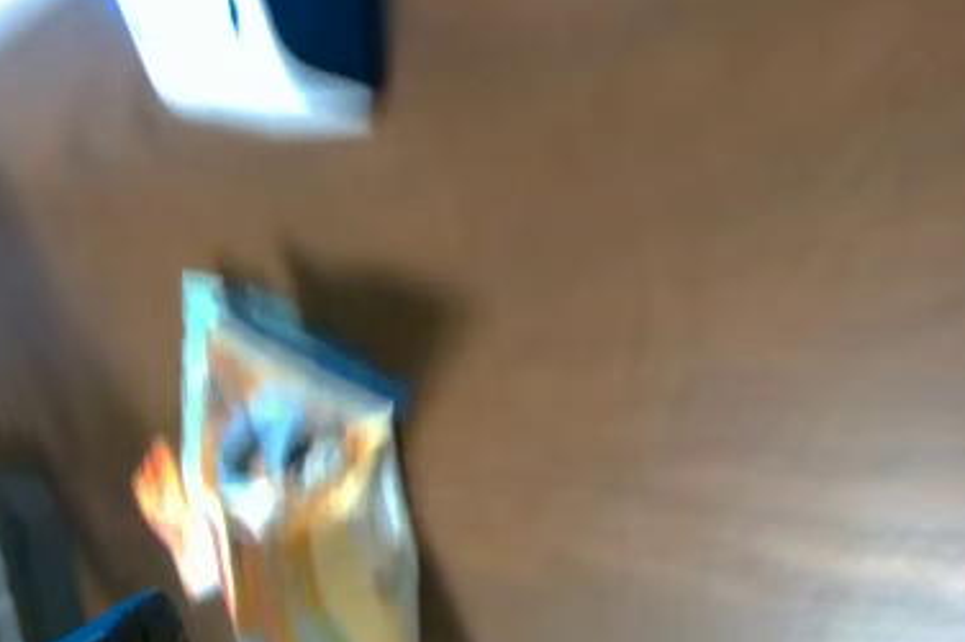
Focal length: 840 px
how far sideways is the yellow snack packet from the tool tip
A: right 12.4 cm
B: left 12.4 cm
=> B
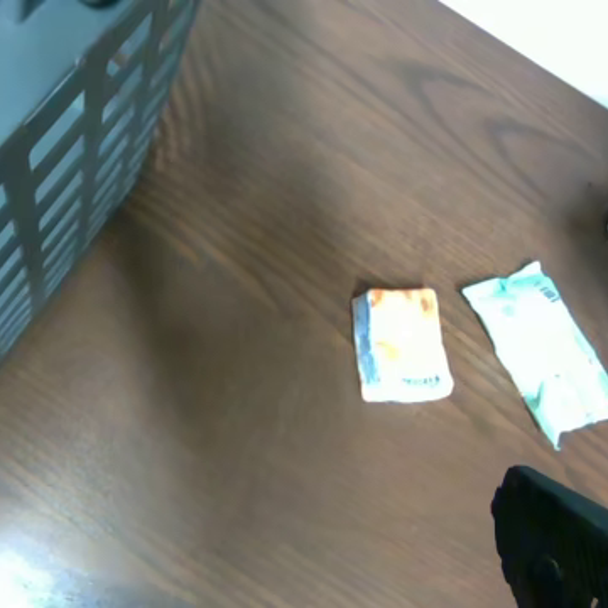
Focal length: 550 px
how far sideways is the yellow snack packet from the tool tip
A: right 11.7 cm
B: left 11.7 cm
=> A
